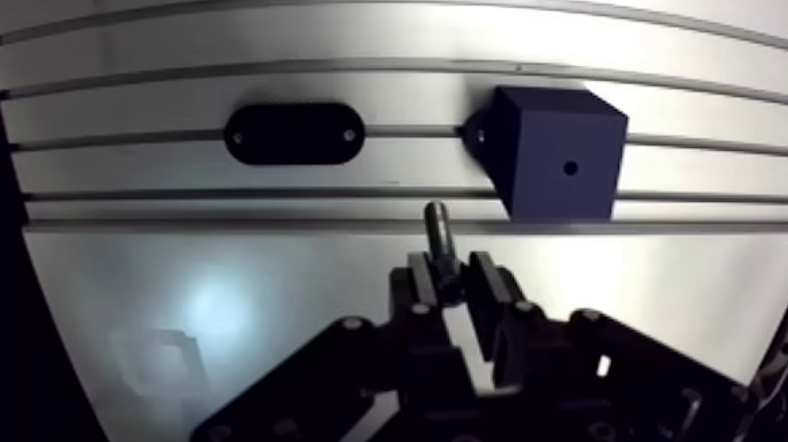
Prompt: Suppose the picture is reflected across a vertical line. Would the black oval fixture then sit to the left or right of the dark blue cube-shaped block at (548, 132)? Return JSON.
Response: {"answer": "right"}

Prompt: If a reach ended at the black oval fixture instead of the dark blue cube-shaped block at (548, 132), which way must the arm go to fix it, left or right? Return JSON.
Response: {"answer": "right"}

